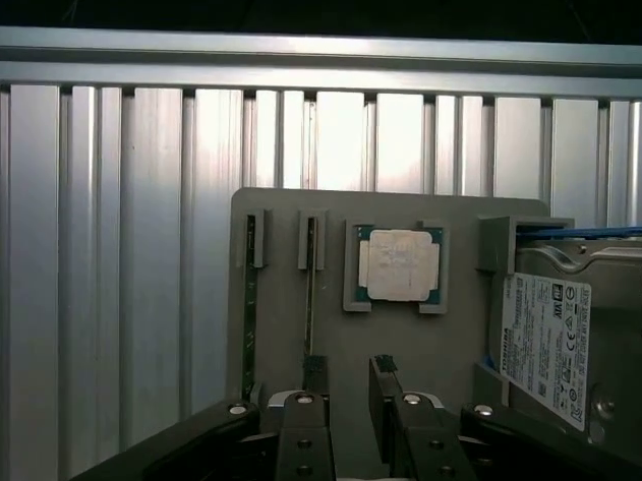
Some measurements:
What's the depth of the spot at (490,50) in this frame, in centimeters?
26.6 cm
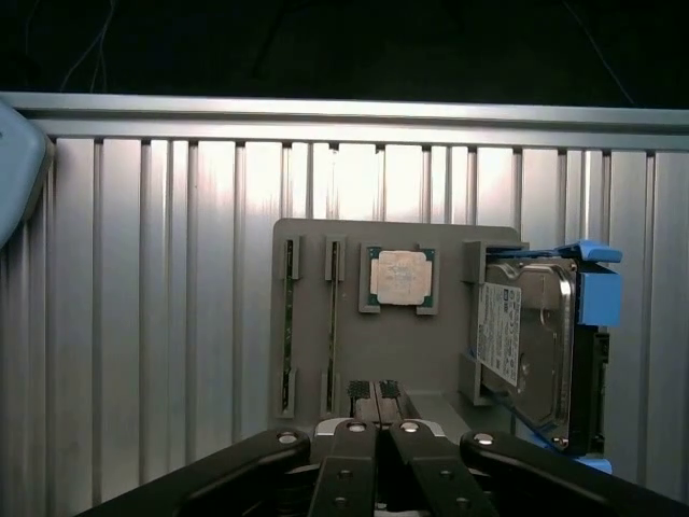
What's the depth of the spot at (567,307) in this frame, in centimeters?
21.5 cm
